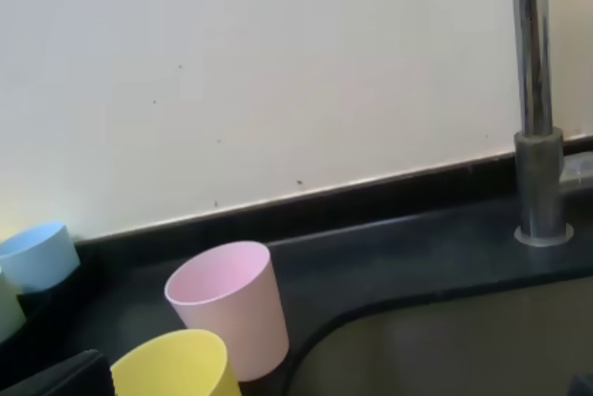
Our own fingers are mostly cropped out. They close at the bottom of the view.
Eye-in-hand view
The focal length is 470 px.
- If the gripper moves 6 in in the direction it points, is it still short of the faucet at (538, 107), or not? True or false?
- True
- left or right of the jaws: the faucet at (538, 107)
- The faucet at (538, 107) is positioned to the gripper's right.
